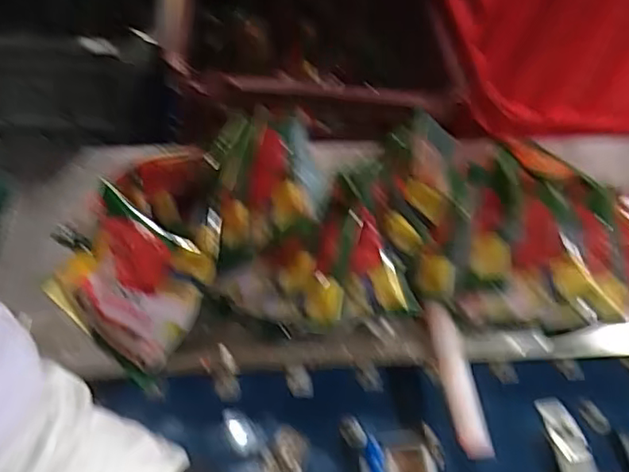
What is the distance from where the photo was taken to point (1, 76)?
2.281ft

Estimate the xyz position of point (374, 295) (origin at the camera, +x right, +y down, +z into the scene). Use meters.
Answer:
(0.048, 0.048, 0.486)

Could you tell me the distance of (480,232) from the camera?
0.53m

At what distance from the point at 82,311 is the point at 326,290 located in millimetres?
217

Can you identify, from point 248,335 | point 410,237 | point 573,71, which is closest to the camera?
point 410,237

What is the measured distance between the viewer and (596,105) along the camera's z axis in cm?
69.6

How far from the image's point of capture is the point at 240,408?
0.51 meters

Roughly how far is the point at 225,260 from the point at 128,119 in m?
0.32

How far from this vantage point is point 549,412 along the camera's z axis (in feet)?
1.72

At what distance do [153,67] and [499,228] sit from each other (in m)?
0.41

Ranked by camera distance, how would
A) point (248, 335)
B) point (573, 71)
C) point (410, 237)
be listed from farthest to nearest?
1. point (573, 71)
2. point (248, 335)
3. point (410, 237)

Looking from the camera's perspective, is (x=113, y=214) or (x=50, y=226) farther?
(x=50, y=226)

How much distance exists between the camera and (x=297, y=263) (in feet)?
1.55

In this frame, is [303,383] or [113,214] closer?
[113,214]

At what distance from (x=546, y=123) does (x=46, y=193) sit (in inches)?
22.23

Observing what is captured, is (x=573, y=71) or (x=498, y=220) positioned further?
(x=573, y=71)

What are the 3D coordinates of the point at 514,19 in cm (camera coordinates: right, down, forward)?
(22.9, -24.8, 69.2)

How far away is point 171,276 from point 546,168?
0.36 m

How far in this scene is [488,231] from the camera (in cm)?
52.4

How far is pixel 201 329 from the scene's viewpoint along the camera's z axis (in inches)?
20.26

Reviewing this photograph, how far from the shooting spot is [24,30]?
25.30 inches

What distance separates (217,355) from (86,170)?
10.05 inches

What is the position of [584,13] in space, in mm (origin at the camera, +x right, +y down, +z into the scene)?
(285, -235, 636)
